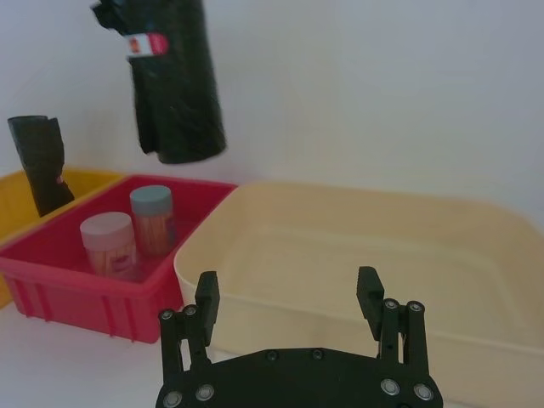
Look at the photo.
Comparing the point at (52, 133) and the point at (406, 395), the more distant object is the point at (52, 133).
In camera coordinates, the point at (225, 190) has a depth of 0.48 m.
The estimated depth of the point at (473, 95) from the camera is 0.39 m.
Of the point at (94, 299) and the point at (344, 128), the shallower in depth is the point at (94, 299).
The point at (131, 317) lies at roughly 0.29 m from the camera.
